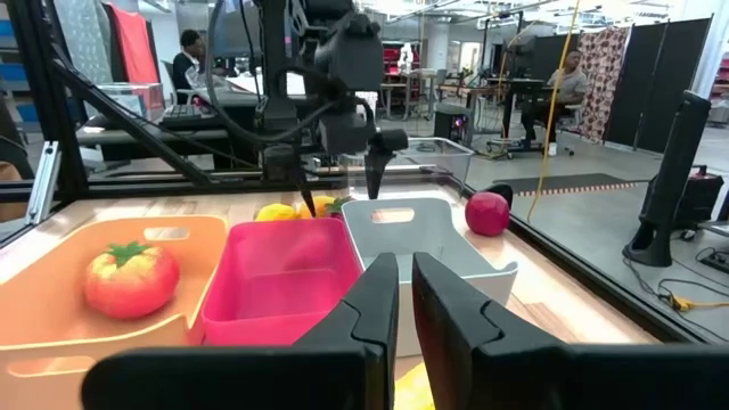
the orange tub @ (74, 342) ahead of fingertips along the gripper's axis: 0.078 m
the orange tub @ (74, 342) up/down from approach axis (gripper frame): down: 0.094 m
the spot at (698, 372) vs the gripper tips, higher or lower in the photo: lower
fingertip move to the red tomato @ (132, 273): left: 0.227 m, down: 0.118 m, forward: 0.196 m
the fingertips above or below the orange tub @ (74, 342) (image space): above
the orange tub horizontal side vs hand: left
